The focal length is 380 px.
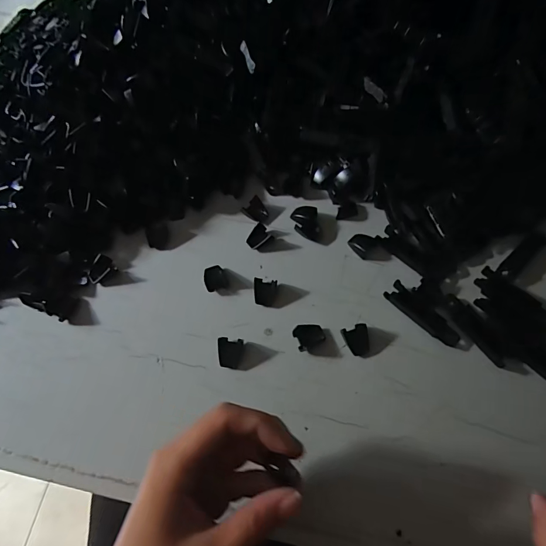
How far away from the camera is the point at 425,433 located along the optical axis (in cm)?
27.4

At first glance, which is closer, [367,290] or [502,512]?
[502,512]

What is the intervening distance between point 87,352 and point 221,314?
109 mm

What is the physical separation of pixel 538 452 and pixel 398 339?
114 millimetres

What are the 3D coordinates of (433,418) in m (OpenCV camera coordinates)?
(0.117, 0.106, 0.280)

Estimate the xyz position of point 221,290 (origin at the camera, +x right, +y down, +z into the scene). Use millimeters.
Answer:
(-44, 15, 328)

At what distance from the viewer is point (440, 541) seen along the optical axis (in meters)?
0.24

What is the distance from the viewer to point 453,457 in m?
0.27

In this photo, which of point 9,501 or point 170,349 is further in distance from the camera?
point 9,501

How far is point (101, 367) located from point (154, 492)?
0.455 ft

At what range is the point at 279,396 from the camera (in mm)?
288

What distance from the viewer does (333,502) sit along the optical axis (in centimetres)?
25.6

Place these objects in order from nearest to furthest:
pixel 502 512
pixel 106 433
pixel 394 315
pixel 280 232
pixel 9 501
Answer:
pixel 502 512 < pixel 106 433 < pixel 394 315 < pixel 280 232 < pixel 9 501

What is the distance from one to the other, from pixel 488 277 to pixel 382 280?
0.09m

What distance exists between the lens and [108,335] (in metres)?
0.31

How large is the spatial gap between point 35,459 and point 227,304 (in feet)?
0.58

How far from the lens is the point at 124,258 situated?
34.4cm

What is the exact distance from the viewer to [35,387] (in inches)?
11.60

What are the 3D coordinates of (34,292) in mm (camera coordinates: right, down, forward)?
(-200, 17, 323)

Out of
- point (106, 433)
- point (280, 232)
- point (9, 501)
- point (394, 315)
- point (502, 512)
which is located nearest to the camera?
point (502, 512)

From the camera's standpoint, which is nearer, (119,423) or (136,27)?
(119,423)

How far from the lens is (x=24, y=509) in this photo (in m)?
0.76

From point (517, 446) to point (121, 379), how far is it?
288 millimetres
